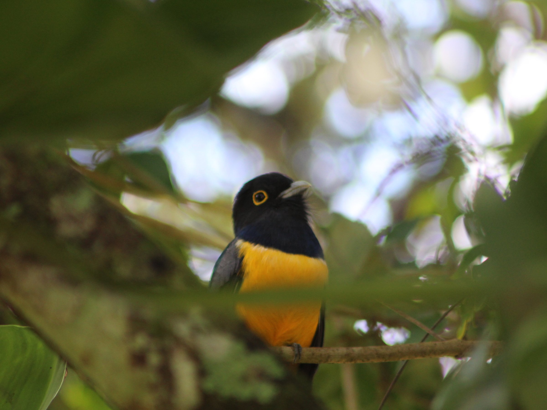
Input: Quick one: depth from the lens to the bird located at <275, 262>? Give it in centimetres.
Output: approximately 51.9 centimetres
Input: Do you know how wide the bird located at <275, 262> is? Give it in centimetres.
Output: approximately 8.0 centimetres
